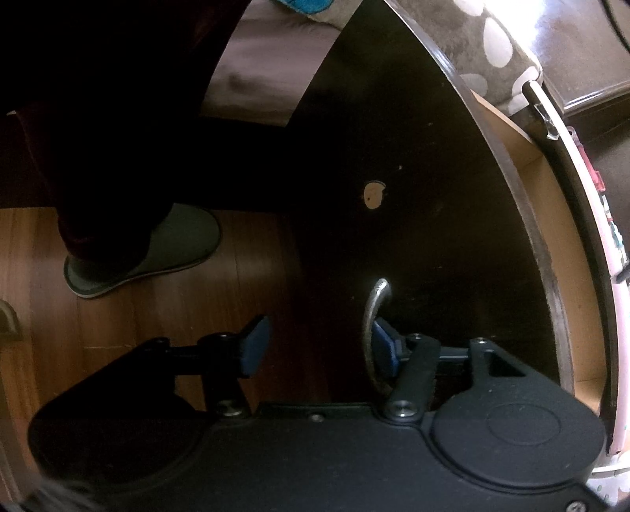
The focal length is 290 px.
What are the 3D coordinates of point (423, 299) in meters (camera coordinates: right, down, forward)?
(0.045, 0.014, 0.120)

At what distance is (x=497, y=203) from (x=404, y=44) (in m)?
0.084

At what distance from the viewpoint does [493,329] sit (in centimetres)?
8.9

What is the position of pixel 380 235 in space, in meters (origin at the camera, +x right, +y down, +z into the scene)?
(0.030, -0.014, 0.142)

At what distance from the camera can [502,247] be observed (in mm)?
83

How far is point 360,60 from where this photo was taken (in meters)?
0.133

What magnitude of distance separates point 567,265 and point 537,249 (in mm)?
272

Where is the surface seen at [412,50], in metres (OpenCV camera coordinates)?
(0.041, -0.094, 0.100)

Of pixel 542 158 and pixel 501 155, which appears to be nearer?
pixel 501 155

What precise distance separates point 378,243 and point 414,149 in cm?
4.9

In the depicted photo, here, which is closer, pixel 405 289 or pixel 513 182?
pixel 513 182

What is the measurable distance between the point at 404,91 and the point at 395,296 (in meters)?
0.094

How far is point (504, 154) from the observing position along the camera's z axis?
0.083 metres

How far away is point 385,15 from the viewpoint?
4.18 inches

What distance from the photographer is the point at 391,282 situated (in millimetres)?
137

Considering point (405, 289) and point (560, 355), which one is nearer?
point (560, 355)

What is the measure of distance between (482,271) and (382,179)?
0.216 ft

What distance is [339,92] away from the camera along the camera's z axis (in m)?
0.157

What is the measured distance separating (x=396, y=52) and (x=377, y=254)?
0.330 feet

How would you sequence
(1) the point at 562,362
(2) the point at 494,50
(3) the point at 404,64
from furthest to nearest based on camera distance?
(2) the point at 494,50 → (3) the point at 404,64 → (1) the point at 562,362

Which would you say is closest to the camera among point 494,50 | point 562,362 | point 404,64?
point 562,362

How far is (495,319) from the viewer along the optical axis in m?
0.088

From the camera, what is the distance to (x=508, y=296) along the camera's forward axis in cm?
8.3
